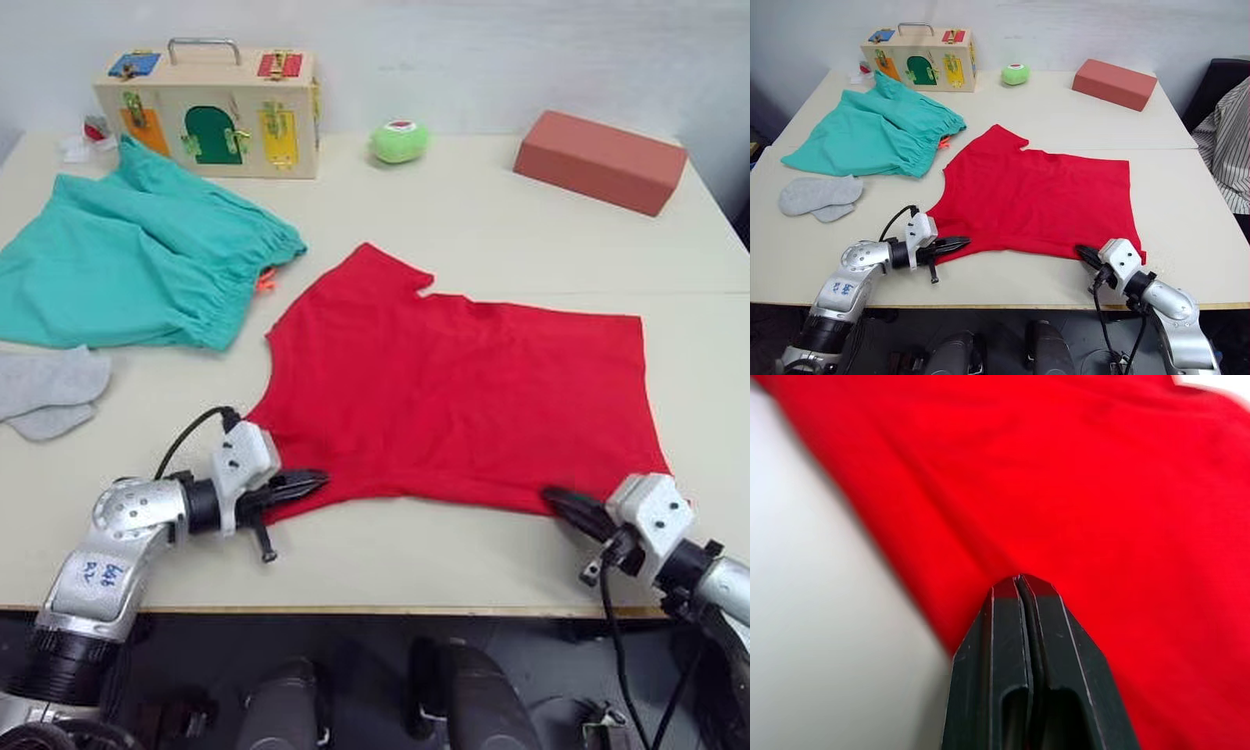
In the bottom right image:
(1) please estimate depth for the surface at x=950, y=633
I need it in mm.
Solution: around 89 mm
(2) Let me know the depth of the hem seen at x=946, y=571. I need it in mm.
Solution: around 98 mm
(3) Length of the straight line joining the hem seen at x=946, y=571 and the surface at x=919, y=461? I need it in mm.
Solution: around 51 mm
